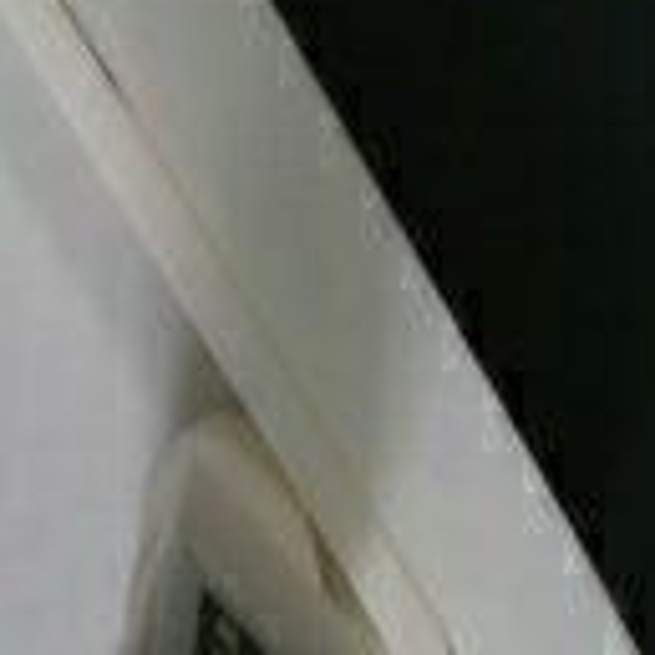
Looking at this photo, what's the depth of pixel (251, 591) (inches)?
4.1in
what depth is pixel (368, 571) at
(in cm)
12.5cm
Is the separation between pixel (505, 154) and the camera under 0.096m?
no
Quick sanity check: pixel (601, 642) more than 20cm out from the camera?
no
